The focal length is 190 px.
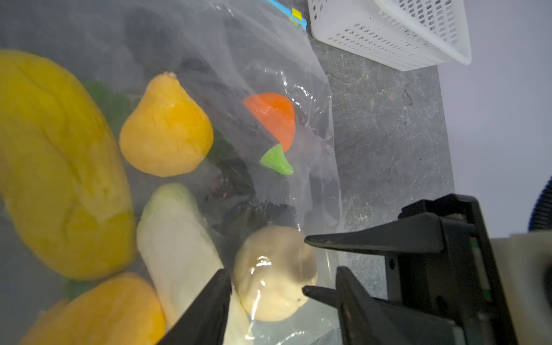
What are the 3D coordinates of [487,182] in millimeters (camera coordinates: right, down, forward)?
(591, 33, 550)

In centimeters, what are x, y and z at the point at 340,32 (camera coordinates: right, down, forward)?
(8.0, -16.7, 25.2)

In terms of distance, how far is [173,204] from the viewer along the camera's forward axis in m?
0.128

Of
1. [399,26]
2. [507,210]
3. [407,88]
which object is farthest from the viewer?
[507,210]

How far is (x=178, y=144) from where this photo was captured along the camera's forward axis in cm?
12.4

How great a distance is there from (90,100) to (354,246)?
18.2 centimetres

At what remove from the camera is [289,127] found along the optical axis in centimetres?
19.7

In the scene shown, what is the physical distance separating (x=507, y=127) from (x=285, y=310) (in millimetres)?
737

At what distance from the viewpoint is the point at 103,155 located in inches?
4.48

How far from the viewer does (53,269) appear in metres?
0.102

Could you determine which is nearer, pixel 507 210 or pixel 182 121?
pixel 182 121

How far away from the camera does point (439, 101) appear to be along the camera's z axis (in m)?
0.550

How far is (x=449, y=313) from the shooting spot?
103 millimetres

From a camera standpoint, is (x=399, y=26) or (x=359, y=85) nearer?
(x=399, y=26)

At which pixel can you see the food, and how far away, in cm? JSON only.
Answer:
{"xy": [165, 128], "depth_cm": 11.8}

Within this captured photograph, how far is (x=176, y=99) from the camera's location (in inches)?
4.74

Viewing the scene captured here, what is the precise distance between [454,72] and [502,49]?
0.099 m

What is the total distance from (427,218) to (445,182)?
53.2cm
